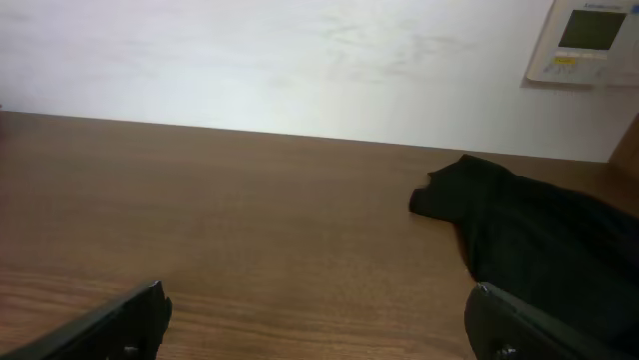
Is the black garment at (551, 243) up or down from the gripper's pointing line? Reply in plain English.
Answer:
For pointing at the black garment at (551, 243), the required vertical shift in the gripper frame is down.
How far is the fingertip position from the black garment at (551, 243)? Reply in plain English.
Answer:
Measured from the fingertips, the black garment at (551, 243) is 38.0 centimetres away.
